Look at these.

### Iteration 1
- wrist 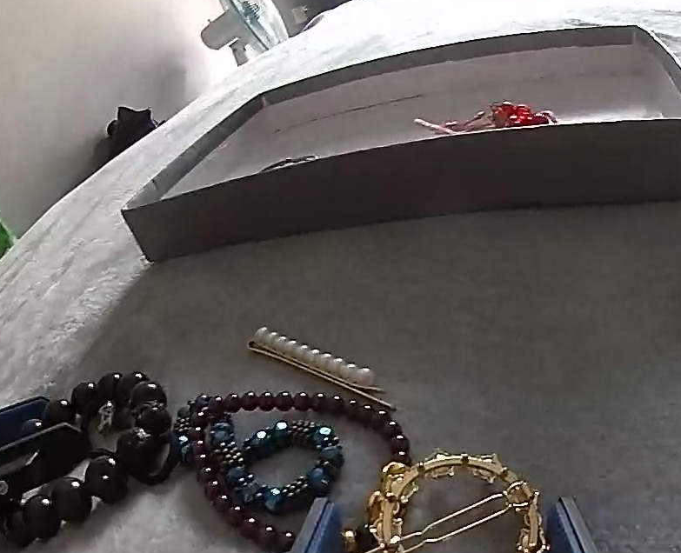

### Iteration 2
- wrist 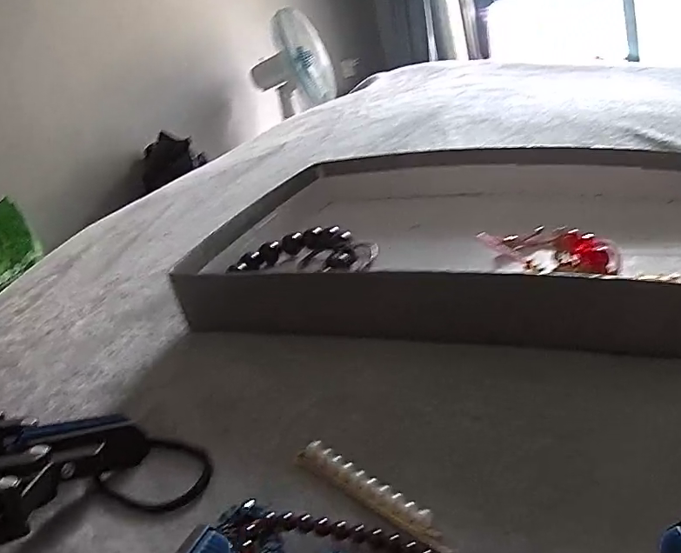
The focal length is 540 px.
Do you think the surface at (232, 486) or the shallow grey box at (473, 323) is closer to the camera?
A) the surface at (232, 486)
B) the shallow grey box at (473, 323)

A

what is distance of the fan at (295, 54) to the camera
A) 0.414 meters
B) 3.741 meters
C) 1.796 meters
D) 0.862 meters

C

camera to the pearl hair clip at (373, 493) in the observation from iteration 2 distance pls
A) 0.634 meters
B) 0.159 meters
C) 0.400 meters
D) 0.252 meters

B

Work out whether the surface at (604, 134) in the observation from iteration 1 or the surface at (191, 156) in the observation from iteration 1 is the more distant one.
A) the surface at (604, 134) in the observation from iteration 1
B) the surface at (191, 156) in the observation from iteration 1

B

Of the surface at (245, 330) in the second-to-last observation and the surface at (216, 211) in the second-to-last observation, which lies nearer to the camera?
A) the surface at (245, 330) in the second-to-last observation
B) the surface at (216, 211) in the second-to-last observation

A

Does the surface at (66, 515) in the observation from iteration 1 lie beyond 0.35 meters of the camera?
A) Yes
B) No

B

